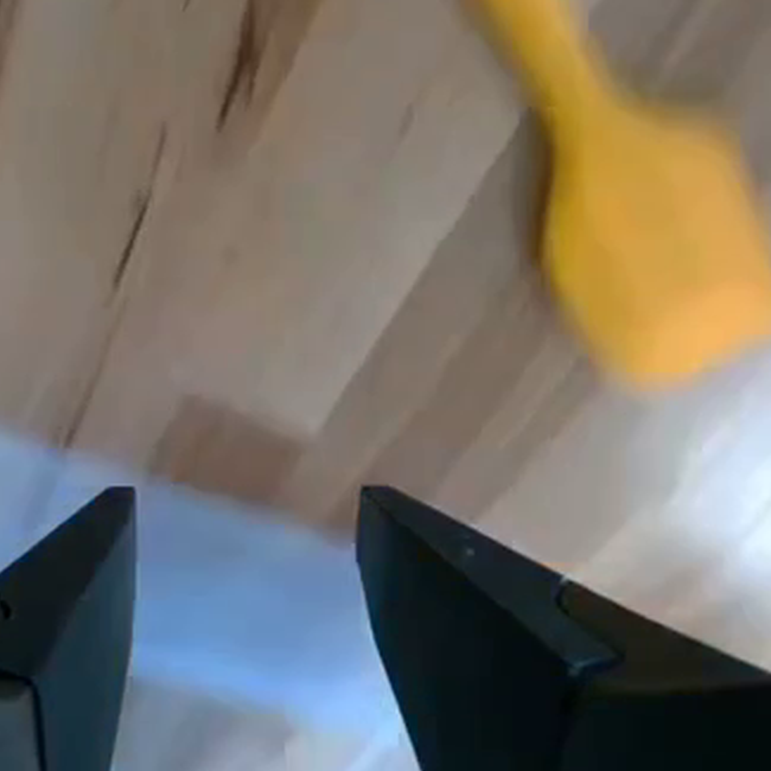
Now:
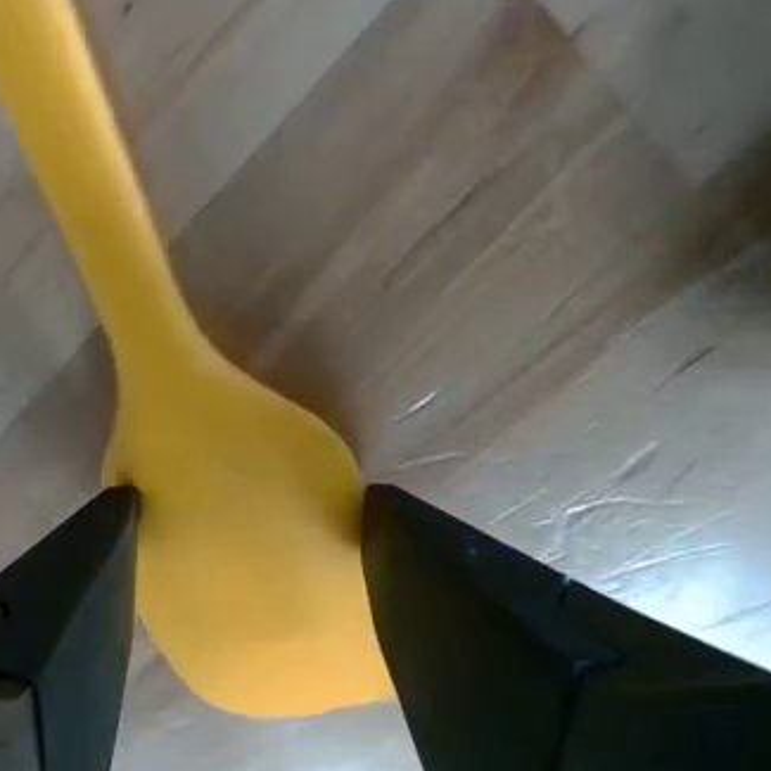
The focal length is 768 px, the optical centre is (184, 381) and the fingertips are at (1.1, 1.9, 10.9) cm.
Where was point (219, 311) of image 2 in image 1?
[621, 63]
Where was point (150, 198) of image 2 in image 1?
out of view
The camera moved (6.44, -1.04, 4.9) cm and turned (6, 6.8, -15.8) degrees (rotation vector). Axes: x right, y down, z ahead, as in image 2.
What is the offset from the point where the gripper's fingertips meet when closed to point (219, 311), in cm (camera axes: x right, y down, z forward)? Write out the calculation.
Match in image 1: (621, 63)
Lens distortion: small
With the camera's turn undone = (621, 63) rotated by (-6, -6.8, 15.8) degrees = (550, 275)
Parallax in x = 550 - 219 = 331 px
Pixels from centre = 550 - 184 = 366 px
Depth = (focal length · move right - pixels from centre · move ahead) / parallax = (768 · 6.44 - 366 · 4.9) / 331 = (4945.92 - 1793.4) / 331 = 3152.52 / 331 = 9.5 cm
Right of the camera = (x - centre x) · depth / focal length = (219 - 184) · 9.5 / 768 = 0.4 cm
Down from the camera = (y - centre y) · depth / focal length = (311 - 381) · 9.5 / 768 = -0.9 cm
Offset = (right, down, depth) - fingertips = (0.4, -0.9, 9.5) - (1.1, 1.9, 10.9) = (-0.7, -2.8, -1.4) cm
Between the fingers? no
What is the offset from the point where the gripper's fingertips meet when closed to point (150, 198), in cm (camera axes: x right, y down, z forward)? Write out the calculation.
Match in image 1: out of view, so can't triangulate
Depth by eye ≈ 9.0 cm
Right of the camera = (x - centre x) · depth / focal length = (150 - 184) · 9.0 / 768 = -0.4 cm
Down from the camera = (y - centre y) · depth / focal length = (198 - 381) · 9.0 / 768 = -2.1 cm
Offset = (right, down, depth) - fingertips = (-0.4, -2.1, 9.0) - (1.1, 1.9, 10.9) = (-1.5, -4.0, -1.9) cm
Between the fingers? no
